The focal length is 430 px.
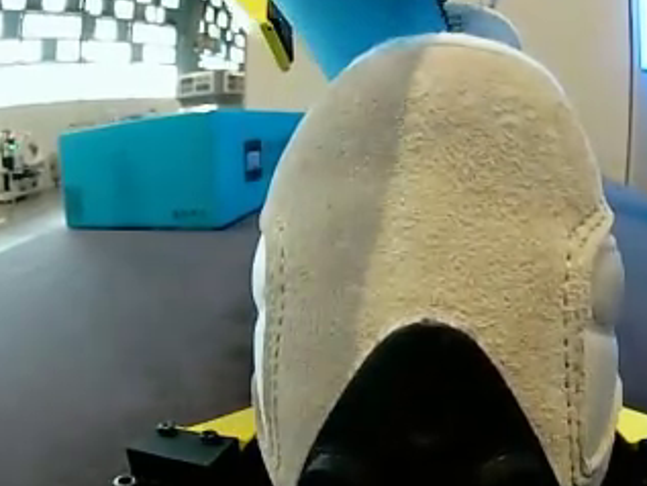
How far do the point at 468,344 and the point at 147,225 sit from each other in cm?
54.3

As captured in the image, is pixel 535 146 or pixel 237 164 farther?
pixel 237 164

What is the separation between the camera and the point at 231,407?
0.186m

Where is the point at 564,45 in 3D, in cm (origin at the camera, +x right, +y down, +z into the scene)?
(116.4, -102.7, 177.8)

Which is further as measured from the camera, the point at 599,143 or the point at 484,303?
the point at 599,143

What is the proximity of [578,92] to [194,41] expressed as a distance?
6236 millimetres

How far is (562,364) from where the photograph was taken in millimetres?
65

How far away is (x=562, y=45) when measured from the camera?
178.2 cm

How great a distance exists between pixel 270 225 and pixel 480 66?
0.053 m

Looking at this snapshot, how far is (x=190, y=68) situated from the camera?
21.021 feet

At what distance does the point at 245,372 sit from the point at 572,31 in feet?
7.471

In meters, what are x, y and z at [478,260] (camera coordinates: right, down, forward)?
(0.027, 0.003, 0.072)

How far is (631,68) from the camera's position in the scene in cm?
163.1

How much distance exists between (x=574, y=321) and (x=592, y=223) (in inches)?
0.79

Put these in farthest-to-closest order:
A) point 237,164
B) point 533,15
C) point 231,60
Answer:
1. point 231,60
2. point 533,15
3. point 237,164

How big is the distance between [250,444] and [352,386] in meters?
0.042

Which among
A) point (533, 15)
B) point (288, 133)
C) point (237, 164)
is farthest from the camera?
point (533, 15)

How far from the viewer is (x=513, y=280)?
7.0 centimetres

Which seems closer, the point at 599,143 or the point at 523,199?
the point at 523,199

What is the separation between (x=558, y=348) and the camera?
0.216 ft

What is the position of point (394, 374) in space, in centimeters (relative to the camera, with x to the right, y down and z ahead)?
(1.1, 2.2, 6.8)

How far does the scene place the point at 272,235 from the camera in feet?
0.289

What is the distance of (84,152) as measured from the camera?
0.543 meters
